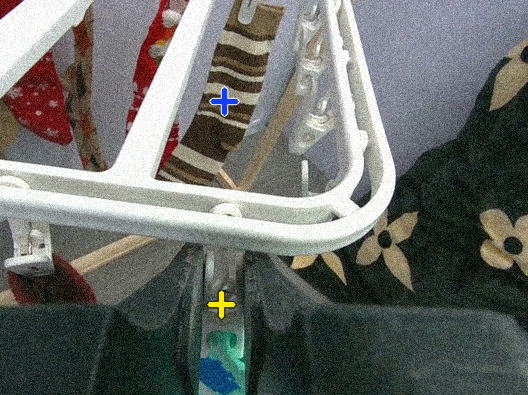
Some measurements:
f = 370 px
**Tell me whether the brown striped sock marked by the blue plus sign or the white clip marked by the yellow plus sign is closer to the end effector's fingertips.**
The white clip.

